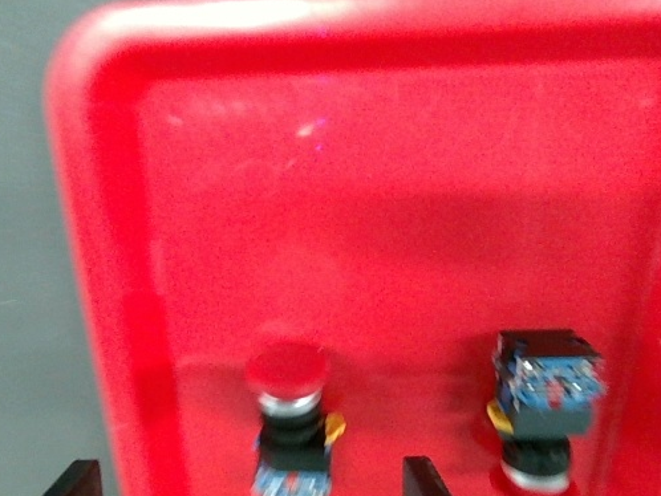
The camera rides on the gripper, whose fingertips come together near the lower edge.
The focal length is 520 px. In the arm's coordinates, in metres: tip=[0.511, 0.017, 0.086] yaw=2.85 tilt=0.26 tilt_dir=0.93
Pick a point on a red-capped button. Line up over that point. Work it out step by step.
Red-capped button: pixel (290, 370)
Spot straight below the gripper: (278, 380)
Offset right in the image ≈ 0.005 m
Offset up in the image ≈ 0.002 m
Image right, in the arm's axes = (cos(yaw), sin(yaw)) = (cos(2.85), sin(2.85)) = (-0.958, 0.287)
Image up, in the arm's axes = (-sin(yaw), cos(yaw)) = (-0.287, -0.958)
Move = offset right * image right + offset up * image up = 0.005 * (-0.958, 0.287) + 0.002 * (-0.287, -0.958) = (-0.005, 0.000) m
Target = tip + move = (0.511, 0.017) + (-0.005, 0.000) = (0.506, 0.017) m
Length of the move = sqrt((-0.005)^2 + 0.000^2) = 0.005 m
Lined up to begin with (within 0.02 m)? 0.005 < 0.02, so yes
